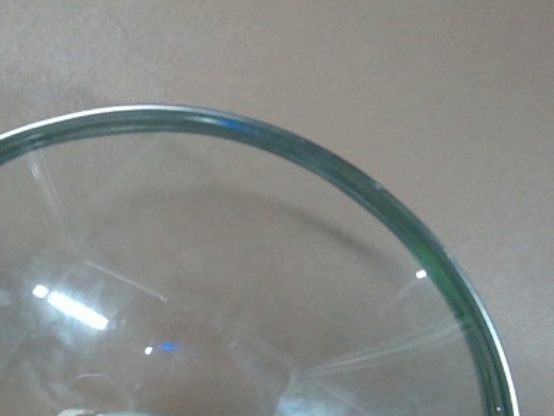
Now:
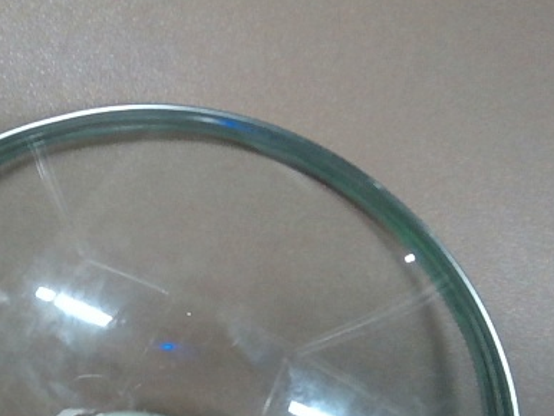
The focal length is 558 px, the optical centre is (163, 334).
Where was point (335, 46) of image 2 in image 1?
[224, 248]
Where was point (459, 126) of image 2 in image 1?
[297, 298]
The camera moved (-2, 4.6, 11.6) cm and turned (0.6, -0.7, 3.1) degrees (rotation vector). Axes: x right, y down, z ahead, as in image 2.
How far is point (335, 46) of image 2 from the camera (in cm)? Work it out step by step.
In image 1: (224, 248)
Lens distortion: small
Corrected for the turn = (224, 248) rotated by (-0.6, 0.7, -3.1) degrees = (226, 251)
Disparity in y = 251 - 46 = 205 px
Pixels from centre = 251 - 334 = -83 px
Depth = (focal length × move down - pixels from centre × move ahead) / disparity = (558 × 4.6 - (-83) × 11.6) / 205 = (2566.8 - (-962.8)) / 205 = 3529.6 / 205 = 17.2 cm
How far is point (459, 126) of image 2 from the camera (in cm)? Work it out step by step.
In image 1: (297, 298)
Lens distortion: small
Corrected for the turn = (297, 298) rotated by (-0.6, 0.7, -3.1) degrees = (302, 296)
Disparity in y = 296 - 126 = 170 px
Pixels from centre = 296 - 334 = -38 px
Depth = (focal length × move down - pixels from centre × move ahead) / disparity = (558 × 4.6 - (-38) × 11.6) / 170 = (2566.8 - (-440.8)) / 170 = 3007.6 / 170 = 17.7 cm
